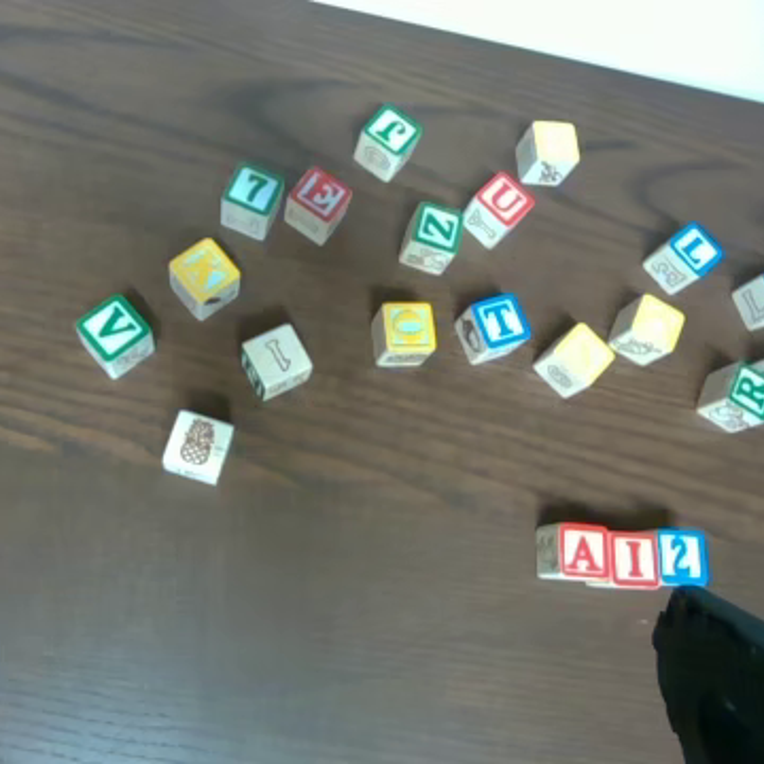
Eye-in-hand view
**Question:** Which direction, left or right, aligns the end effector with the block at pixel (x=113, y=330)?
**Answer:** I'd say left.

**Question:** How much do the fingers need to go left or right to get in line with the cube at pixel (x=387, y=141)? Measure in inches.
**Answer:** Maybe 1.7 inches to the right.

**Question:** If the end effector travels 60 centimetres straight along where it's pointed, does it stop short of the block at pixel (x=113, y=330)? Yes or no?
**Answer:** No

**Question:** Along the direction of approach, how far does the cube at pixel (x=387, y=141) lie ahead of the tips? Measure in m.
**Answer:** Approximately 0.389 metres.

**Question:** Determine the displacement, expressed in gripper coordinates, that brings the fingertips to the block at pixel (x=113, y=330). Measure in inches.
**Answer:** Move 4.4 inches to the left, 2.6 inches down and 10.9 inches forward.

